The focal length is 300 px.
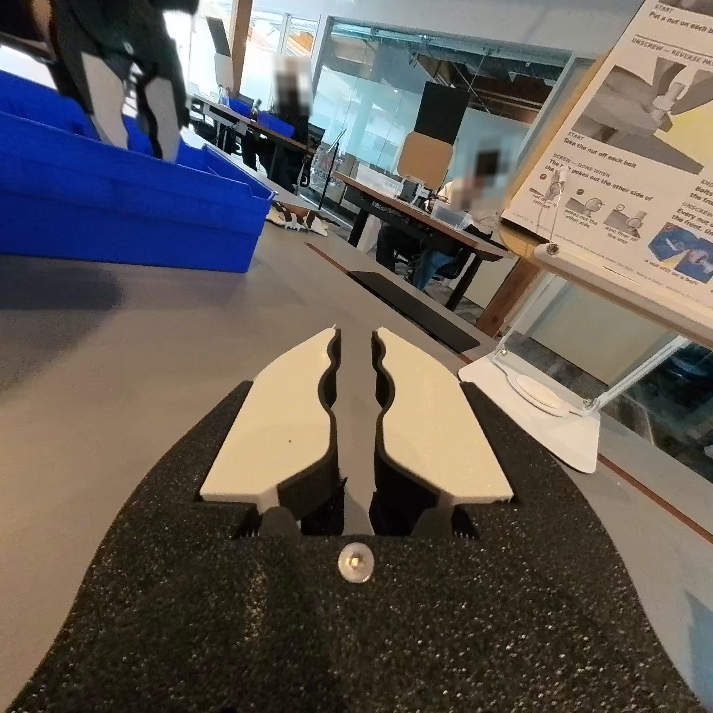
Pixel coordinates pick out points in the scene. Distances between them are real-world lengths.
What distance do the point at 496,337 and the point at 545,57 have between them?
300.7 centimetres

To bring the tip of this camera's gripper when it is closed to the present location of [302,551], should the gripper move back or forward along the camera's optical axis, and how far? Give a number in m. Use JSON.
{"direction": "back", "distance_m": 0.093}

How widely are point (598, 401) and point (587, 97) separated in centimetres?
35.3

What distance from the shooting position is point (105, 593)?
48mm

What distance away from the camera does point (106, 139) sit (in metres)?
0.274

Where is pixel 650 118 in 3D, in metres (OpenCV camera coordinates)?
(0.297, -0.241, 0.303)

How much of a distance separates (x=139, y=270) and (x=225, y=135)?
4.099 metres

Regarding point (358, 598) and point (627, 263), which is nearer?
point (358, 598)

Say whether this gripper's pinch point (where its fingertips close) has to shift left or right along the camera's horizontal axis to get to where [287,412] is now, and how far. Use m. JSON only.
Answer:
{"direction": "left", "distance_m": 0.019}

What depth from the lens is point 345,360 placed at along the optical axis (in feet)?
0.997

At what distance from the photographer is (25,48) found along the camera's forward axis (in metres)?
0.285

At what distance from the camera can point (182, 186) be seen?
269mm

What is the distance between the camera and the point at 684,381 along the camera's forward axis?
338.2 cm

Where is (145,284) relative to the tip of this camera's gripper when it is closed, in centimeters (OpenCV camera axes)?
(-19.6, -5.7, 13.6)

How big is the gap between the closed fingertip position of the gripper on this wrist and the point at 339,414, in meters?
0.112

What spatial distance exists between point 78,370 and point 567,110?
51.3 centimetres

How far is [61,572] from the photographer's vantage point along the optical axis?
112 mm

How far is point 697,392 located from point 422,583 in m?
4.846

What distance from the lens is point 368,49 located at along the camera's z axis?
13.836 ft

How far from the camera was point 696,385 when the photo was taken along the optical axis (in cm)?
325.2

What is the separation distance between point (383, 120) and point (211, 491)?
547.5 centimetres

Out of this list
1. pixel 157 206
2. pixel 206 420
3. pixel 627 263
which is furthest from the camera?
pixel 627 263

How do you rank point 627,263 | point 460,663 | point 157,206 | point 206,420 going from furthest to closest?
point 627,263
point 157,206
point 206,420
point 460,663

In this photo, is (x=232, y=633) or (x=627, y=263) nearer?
(x=232, y=633)

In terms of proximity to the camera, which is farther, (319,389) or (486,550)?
(319,389)

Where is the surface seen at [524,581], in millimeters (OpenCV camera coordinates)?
(26, 35, 46)

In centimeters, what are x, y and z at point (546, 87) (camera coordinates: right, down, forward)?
(209.3, -296.1, 329.6)
